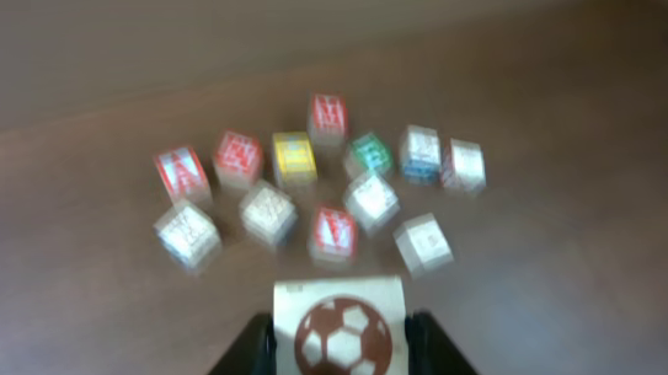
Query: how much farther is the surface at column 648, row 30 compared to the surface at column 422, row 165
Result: Approx. 22.7 cm
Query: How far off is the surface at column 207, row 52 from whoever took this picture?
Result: Approx. 36.6 cm
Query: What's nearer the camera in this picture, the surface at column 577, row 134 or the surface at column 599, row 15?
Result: The surface at column 577, row 134
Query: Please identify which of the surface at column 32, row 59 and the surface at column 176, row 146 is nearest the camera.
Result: The surface at column 32, row 59
